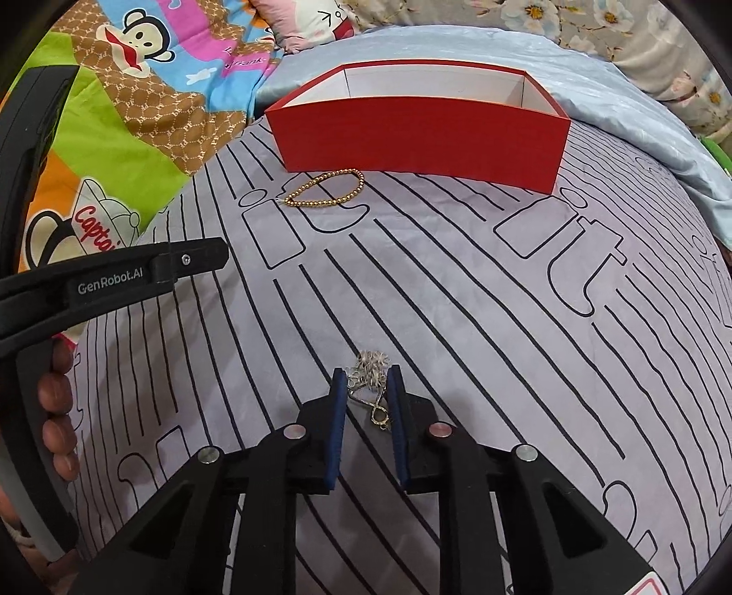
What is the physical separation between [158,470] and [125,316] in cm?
14.0

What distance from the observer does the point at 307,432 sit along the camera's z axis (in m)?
0.075

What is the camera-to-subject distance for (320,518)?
9.7 centimetres

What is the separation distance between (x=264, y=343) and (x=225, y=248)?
6.0 cm

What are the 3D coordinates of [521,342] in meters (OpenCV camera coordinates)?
(0.076, 0.017, 0.125)

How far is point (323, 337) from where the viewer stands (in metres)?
0.144

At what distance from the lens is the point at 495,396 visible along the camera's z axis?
0.115 m

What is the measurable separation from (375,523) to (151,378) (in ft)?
0.536

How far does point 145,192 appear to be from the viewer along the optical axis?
0.258m

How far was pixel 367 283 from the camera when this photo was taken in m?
0.156

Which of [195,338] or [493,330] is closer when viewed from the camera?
[493,330]

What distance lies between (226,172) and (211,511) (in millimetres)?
311

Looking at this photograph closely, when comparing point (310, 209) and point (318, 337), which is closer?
point (318, 337)

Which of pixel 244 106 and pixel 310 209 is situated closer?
pixel 310 209

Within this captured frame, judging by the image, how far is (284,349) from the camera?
0.471ft

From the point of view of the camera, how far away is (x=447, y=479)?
59 millimetres

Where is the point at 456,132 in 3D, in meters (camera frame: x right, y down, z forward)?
(0.060, -0.118, 0.159)

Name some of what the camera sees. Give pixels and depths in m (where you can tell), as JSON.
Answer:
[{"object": "silver chain", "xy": [372, 366]}, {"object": "bed", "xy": [457, 298], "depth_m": 0.143}]
